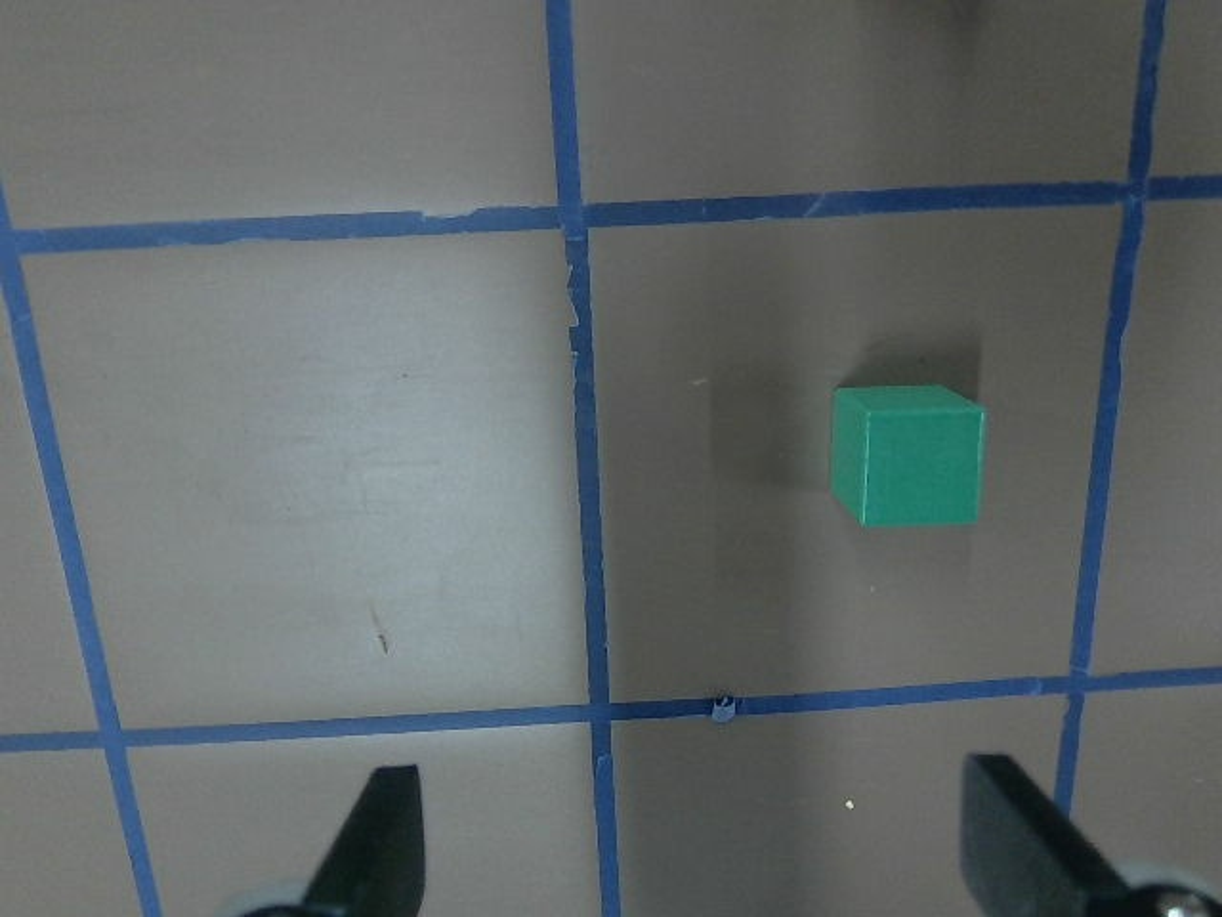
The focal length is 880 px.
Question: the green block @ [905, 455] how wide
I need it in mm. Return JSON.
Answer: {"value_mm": 64}

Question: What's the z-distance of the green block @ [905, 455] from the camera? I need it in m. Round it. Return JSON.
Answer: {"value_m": 0.37}

